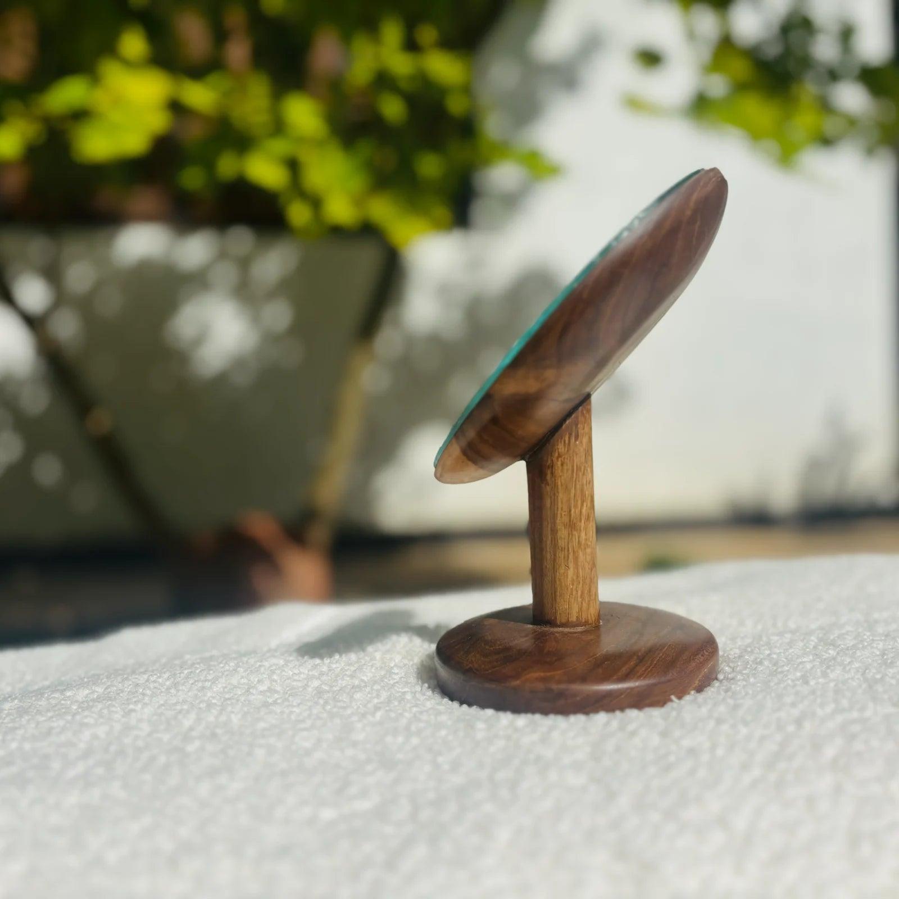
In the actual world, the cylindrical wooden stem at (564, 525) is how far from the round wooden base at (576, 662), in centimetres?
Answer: About 4.4 cm, straight-line.
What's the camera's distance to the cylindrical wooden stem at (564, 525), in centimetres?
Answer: Maybe 40.1 cm.
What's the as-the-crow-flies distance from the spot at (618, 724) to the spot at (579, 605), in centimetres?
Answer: My estimate is 5.2 cm.
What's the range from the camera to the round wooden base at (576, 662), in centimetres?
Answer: About 37.6 cm.
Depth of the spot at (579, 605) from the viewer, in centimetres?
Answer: It's about 40.3 cm away.
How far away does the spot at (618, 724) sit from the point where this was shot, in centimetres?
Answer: Roughly 35.9 cm from the viewpoint.
